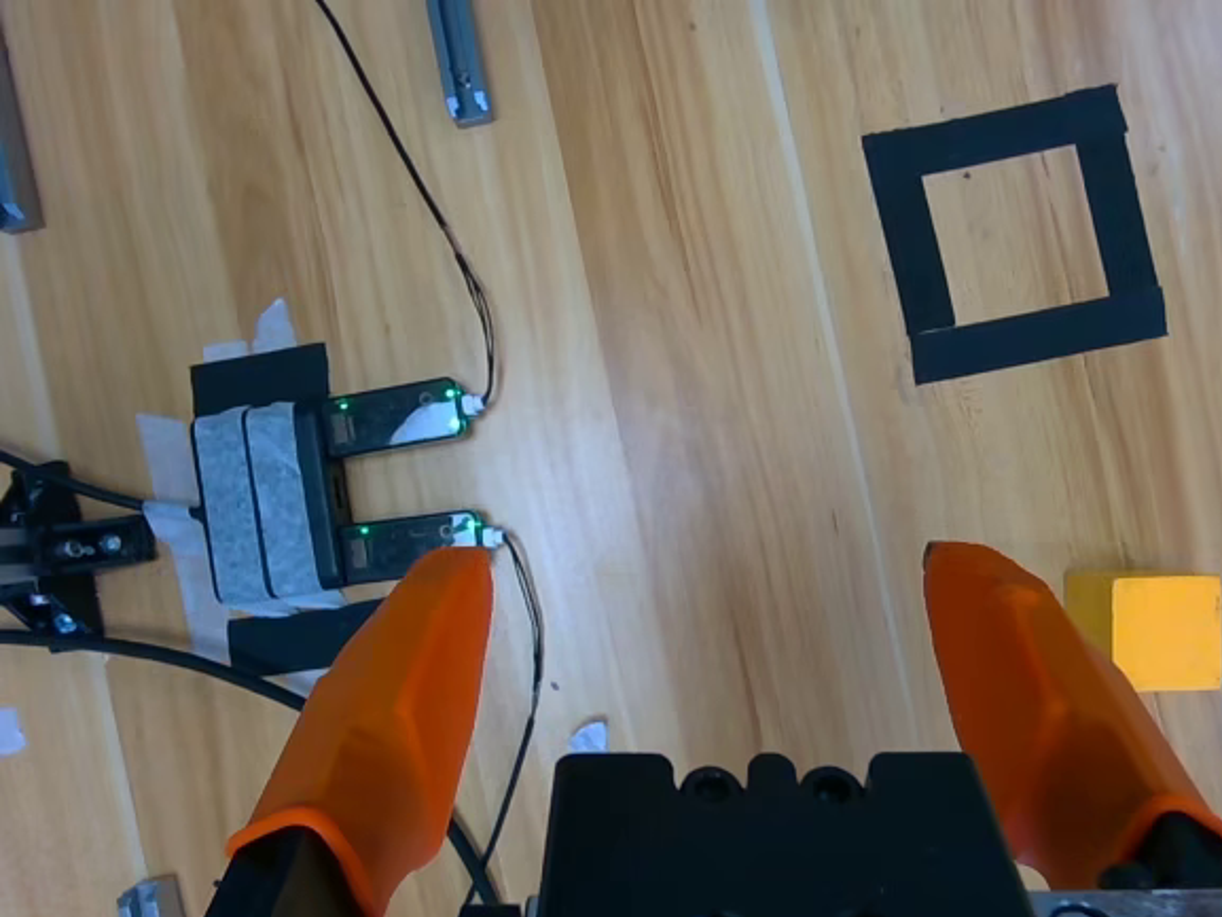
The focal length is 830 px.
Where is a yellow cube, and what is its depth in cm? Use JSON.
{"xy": [1155, 623], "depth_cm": 28.8}
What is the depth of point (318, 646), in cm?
33.2
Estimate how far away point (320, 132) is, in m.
0.332
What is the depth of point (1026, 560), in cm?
32.9
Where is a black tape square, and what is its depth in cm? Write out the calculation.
Location: (1085, 121)
Opposite edges: (892, 261), (1140, 209)
Size in pixels = √((1140 − 892)² + (261 − 209)²) = 253 px
Actual size ≈ 10.1 cm
Distance from the camera = focal length × actual size / size in pixels = 830 × 10.1 / 253 = 33.1 cm
